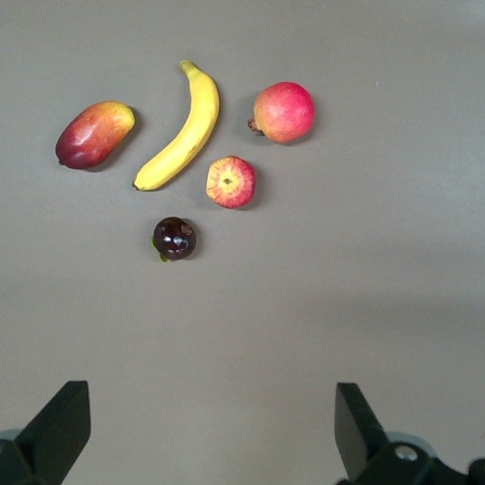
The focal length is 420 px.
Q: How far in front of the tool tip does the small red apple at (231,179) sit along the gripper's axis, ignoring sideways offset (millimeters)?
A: It's 387 millimeters.
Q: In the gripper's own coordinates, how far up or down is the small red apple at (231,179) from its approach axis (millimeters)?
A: Move the gripper 115 millimeters up.
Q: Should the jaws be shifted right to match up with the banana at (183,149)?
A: No.
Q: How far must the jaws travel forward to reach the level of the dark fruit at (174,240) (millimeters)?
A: Looks like 407 millimeters.
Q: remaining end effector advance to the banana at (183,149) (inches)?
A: Around 16.3 inches forward.
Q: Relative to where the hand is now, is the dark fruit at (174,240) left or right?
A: Left, I think.
